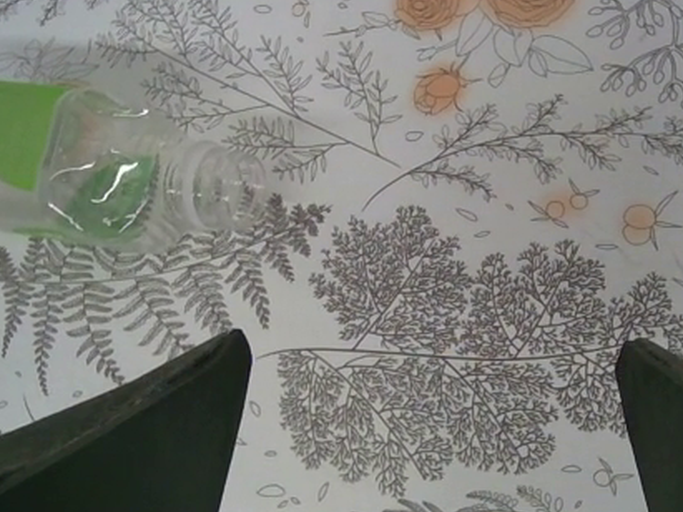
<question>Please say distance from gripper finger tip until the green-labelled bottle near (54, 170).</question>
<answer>15.8 centimeters</answer>
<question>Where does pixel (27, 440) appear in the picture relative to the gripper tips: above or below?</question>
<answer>below</answer>
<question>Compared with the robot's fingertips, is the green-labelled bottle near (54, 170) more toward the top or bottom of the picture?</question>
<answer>top</answer>
